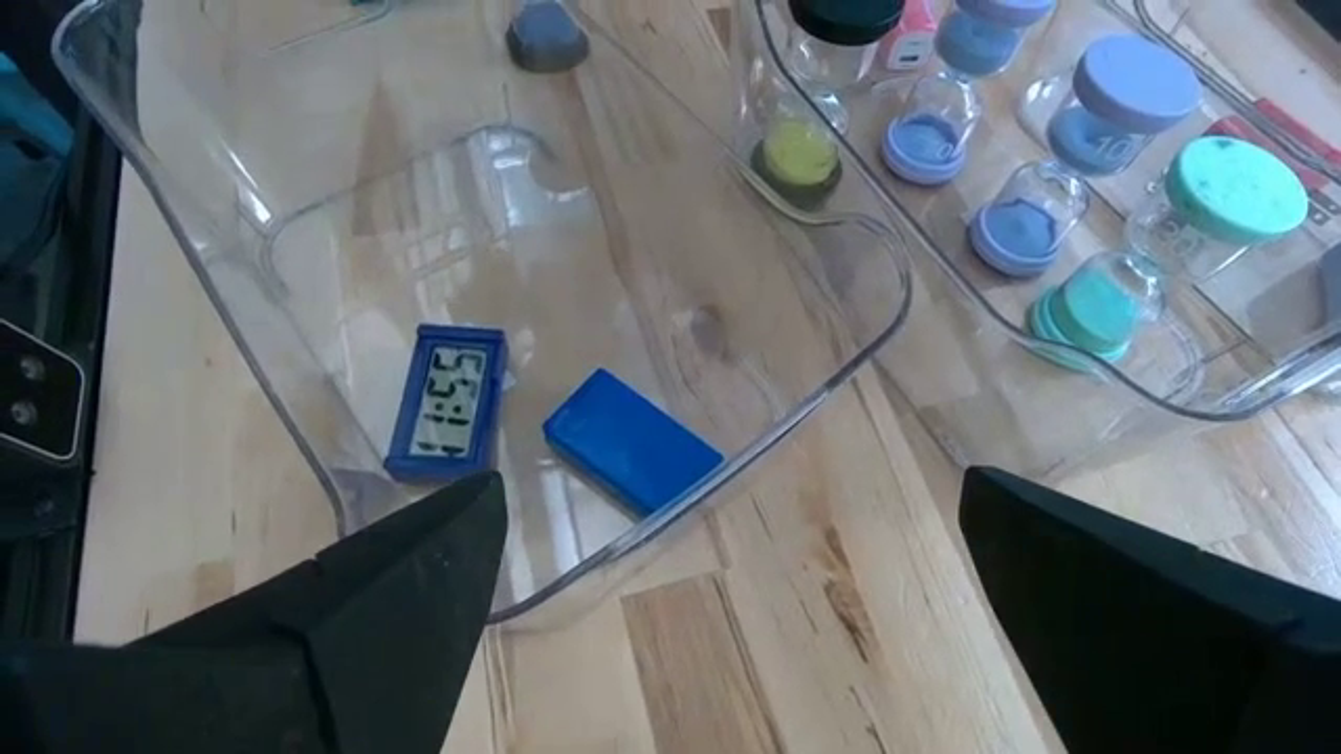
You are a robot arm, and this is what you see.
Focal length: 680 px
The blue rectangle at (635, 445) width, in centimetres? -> Best guess: 4 cm.
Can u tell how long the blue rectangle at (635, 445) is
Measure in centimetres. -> 6 cm end to end.
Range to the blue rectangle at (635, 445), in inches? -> 10 in or so.
